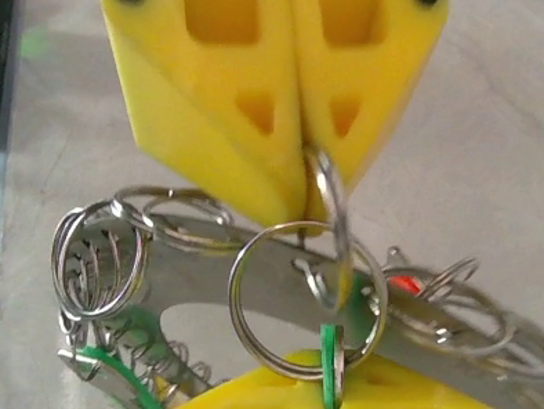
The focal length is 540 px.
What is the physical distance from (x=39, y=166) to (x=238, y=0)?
34.2 cm

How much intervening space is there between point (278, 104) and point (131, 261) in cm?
6.9

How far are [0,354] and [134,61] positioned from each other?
0.286m

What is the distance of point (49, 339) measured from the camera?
0.311 m

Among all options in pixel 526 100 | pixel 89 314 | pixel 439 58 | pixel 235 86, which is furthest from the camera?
pixel 439 58

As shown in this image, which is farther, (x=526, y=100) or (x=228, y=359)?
(x=526, y=100)

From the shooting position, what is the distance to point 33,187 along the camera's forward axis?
37.2cm

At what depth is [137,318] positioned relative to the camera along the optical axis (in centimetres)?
13.4

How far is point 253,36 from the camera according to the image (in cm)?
7.7

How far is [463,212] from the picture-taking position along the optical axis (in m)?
0.334

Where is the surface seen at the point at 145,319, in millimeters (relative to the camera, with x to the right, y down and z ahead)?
(-30, 27, 134)

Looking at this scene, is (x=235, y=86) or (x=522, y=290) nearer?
(x=235, y=86)

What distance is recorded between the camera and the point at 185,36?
0.072 meters

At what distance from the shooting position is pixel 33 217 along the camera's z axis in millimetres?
358

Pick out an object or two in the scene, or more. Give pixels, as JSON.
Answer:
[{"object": "keyring", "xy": [329, 202]}]

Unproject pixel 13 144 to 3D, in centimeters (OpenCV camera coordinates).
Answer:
(-18.0, -4.3, 39.6)

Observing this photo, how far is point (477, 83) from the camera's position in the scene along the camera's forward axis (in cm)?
39.6
